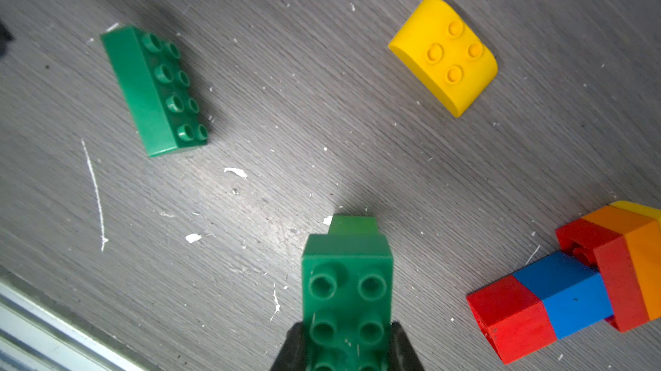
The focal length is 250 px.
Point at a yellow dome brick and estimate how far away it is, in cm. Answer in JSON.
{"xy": [446, 55], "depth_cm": 14.3}
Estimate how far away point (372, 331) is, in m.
0.086
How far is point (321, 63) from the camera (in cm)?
16.4
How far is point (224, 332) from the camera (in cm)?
20.7
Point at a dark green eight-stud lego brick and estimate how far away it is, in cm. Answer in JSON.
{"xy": [157, 90], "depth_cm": 14.0}
